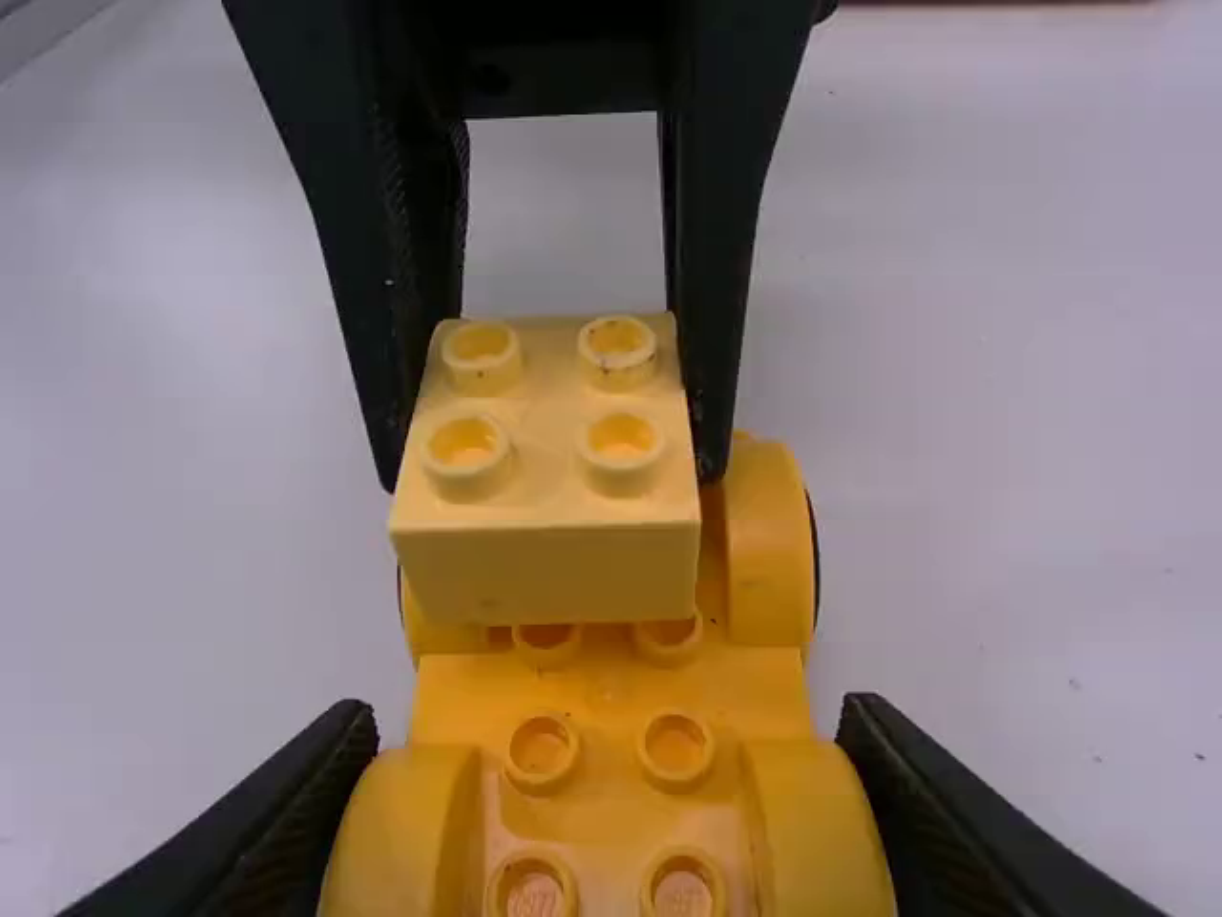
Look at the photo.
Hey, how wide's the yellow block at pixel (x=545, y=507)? Roughly 3.1 cm.
